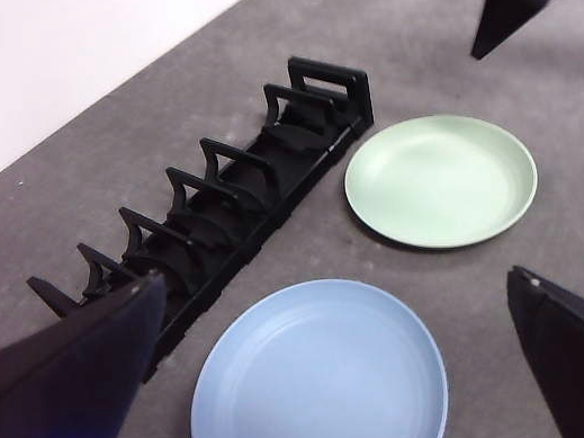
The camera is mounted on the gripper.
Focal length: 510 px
Check this for me: is the green plate at column 439, row 181 narrower than 48 cm? True or false?
true
left or right: which way does the pale plate at column 330, row 367 go to reach the green plate at column 439, row 181?
right
with the pale plate at column 330, row 367 as reference, is the green plate at column 439, row 181 up or down in the image
up
